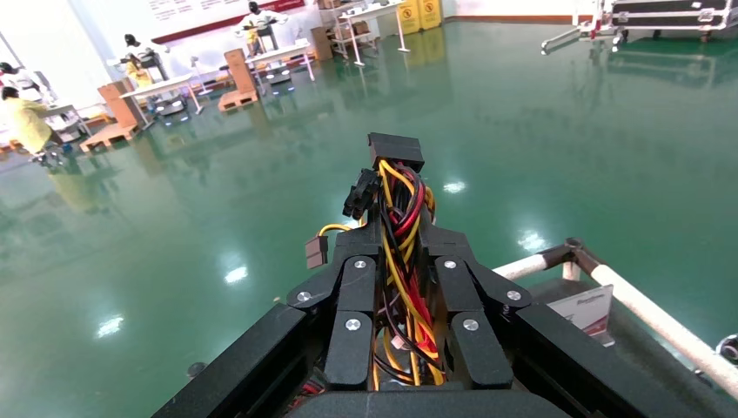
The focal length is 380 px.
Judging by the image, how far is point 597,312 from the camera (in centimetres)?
57.4

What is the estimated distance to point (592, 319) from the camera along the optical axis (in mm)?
574

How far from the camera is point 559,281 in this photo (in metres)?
0.699
